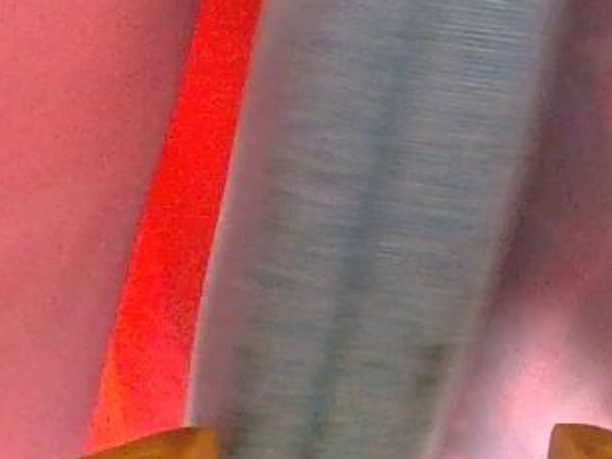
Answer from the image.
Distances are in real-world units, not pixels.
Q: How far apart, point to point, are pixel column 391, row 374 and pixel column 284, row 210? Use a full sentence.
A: Pixel column 391, row 374 and pixel column 284, row 210 sit about 24 millimeters from each other.
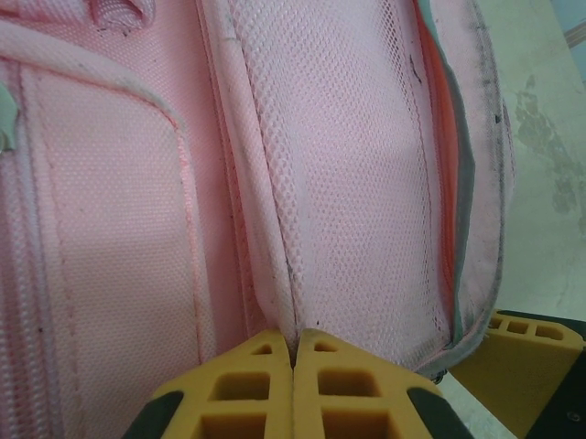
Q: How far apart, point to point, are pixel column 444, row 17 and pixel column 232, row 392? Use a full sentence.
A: Pixel column 444, row 17 and pixel column 232, row 392 sit about 163 millimeters from each other.
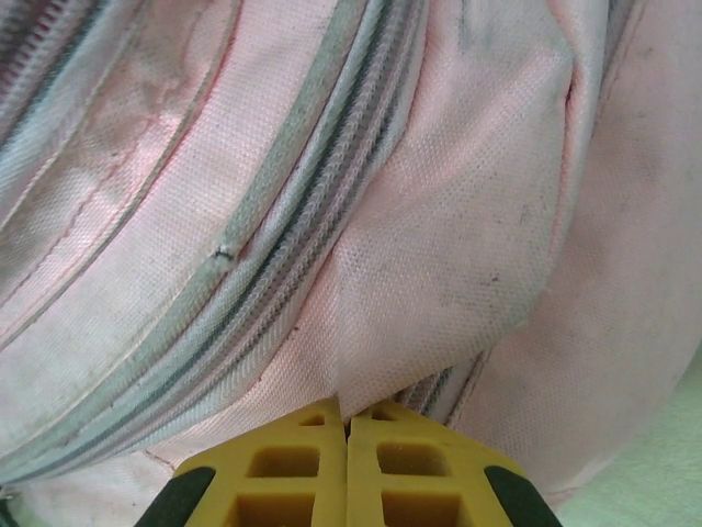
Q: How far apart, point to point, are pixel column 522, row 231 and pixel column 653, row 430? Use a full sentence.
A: Pixel column 522, row 231 and pixel column 653, row 430 sit about 97 millimeters from each other.
